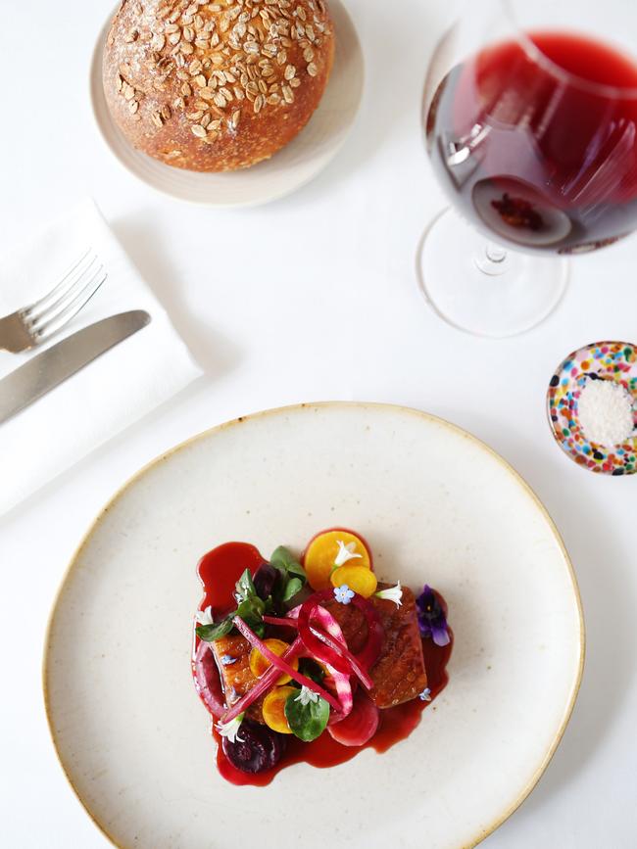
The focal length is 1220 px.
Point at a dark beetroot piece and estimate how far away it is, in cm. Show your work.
Location: (255, 748)
Opposite edges: (223, 752), (284, 744)
Size in pixels = sqrt((284 - 223)**2 + (752 - 744)**2) = 62 px
Actual size ~ 3.0 cm
Depth = focal length * actual size / size in pixels = 1220 * 3.0 / 62 = 59.0 cm
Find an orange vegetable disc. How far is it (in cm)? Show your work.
Location: (330, 553)
Opposite edges: (305, 570), (364, 541)
Size in pixels = sqrt((364 - 305)**2 + (570 - 541)**2) = 66 px
Actual size ~ 3.3 cm
Depth = focal length * actual size / size in pixels = 1220 * 3.3 / 66 = 61.0 cm
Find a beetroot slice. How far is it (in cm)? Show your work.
Location: (208, 680)
Opposite edges: (200, 641), (217, 719)
Size in pixels = sqrt((217 - 200)**2 + (719 - 641)**2) = 80 px
Actual size ~ 4.0 cm
Depth = focal length * actual size / size in pixels = 1220 * 4.0 / 80 = 61.0 cm
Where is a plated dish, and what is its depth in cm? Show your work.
Location: (312, 655)
Opposite edges: (194, 673), (451, 634)
Size in pixels = sqrt((451 - 194)**2 + (673 - 634)**2) = 260 px
Actual size ~ 12.8 cm
Depth = focal length * actual size / size in pixels = 1220 * 12.8 / 260 = 60.1 cm
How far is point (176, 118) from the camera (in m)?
0.59
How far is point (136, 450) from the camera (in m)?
0.64
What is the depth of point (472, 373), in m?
0.63
